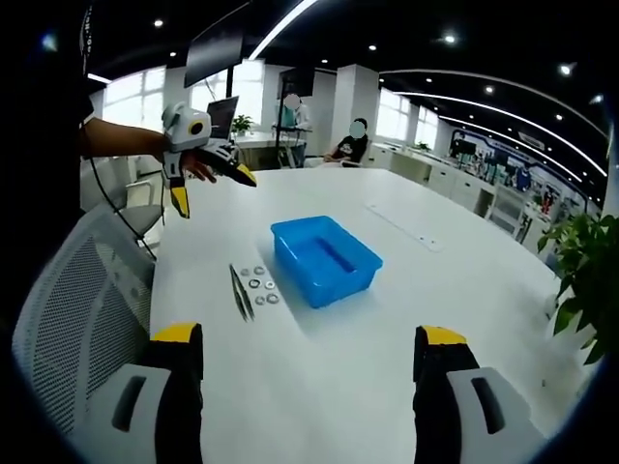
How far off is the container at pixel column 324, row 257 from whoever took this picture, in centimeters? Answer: 37.6 cm
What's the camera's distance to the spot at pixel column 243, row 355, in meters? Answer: 0.199 m
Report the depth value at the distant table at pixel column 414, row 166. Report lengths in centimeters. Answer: 289.2 cm
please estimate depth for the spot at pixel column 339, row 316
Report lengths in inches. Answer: 10.5 in
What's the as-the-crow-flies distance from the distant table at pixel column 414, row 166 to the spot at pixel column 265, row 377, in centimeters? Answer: 345.7 cm
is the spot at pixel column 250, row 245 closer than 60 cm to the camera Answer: yes
